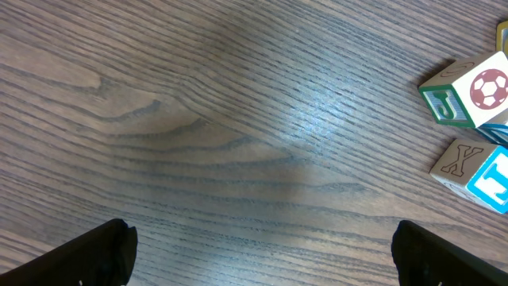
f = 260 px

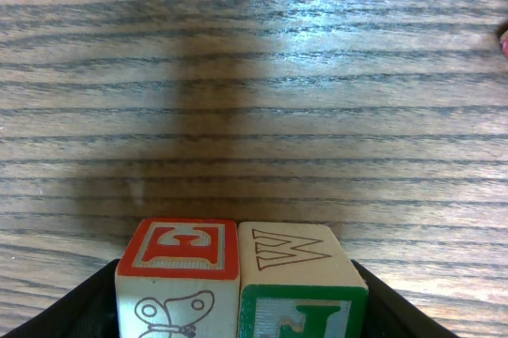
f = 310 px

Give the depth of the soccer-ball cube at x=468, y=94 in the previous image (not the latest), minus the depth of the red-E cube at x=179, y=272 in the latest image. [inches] 2.5 in.
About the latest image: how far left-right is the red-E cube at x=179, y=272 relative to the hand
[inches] Left by 0.4 in.
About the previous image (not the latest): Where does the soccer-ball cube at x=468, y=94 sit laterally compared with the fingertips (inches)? Right by 4.6 in.
